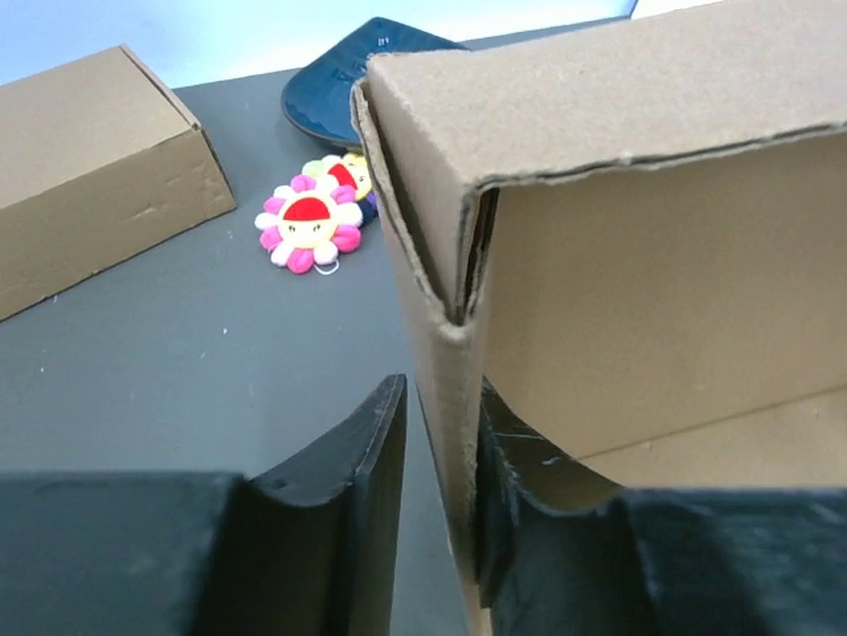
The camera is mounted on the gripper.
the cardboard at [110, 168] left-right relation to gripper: left
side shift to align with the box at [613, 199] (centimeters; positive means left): -5.2
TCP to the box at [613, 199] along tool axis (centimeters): 4.1
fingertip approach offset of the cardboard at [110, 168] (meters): 0.184
